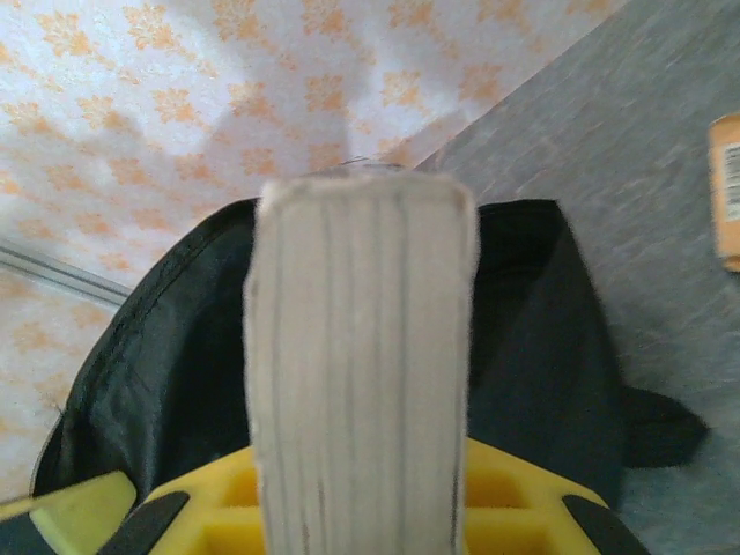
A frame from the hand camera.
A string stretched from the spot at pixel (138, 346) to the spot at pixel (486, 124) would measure 18.8 inches.
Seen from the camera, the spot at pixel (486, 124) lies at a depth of 22.0 inches.
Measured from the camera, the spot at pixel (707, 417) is 10.9 inches away.
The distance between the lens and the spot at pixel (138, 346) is 8.6 inches.
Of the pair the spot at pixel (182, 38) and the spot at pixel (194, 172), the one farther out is the spot at pixel (194, 172).
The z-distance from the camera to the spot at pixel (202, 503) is 2.4 inches.
